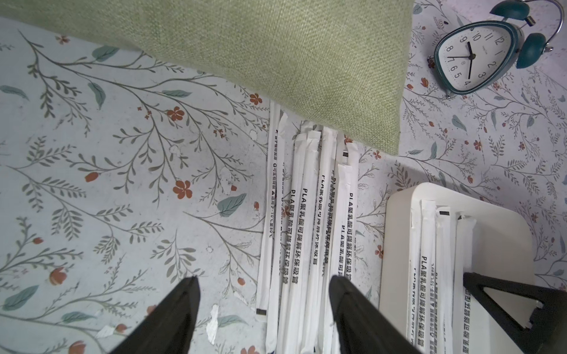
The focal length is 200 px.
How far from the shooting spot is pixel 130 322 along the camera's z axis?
167 millimetres

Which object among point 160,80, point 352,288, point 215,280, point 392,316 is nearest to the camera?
point 392,316

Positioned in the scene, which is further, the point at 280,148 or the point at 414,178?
the point at 414,178

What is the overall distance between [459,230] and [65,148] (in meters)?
0.44

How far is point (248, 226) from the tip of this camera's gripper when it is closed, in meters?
0.11

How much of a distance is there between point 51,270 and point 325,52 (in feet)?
0.88

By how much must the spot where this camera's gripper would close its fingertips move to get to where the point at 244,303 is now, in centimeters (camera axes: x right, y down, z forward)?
(-2.3, 6.4, 9.3)

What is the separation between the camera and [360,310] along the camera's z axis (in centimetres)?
6.8

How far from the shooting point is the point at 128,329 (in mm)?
166

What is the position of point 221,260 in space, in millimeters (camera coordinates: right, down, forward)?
(-47, 76, 190)

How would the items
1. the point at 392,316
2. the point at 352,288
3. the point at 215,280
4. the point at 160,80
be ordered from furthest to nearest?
the point at 160,80
the point at 215,280
the point at 352,288
the point at 392,316

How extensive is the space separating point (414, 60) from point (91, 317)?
0.48m

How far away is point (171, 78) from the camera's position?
0.688 feet

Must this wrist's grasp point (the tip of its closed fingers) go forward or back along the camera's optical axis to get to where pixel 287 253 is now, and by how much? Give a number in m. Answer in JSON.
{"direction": "forward", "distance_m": 0.104}

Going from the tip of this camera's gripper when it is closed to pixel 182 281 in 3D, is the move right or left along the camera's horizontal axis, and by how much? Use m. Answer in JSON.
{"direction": "left", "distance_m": 0.035}

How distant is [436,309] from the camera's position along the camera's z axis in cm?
23.0

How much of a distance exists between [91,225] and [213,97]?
6.26 inches

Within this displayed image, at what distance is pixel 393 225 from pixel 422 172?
3.66 inches

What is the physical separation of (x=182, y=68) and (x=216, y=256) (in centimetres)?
18.7

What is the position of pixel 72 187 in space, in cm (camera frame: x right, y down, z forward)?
(-17.3, 1.0, 17.4)

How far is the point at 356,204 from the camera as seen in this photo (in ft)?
0.75

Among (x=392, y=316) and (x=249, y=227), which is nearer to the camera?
(x=392, y=316)

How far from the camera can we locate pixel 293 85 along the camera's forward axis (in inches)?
5.93

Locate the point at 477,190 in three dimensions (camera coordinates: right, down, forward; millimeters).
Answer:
(299, 21, 285)

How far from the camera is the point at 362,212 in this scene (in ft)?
0.78

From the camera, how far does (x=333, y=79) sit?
0.488 ft

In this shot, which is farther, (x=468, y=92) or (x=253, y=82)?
(x=468, y=92)
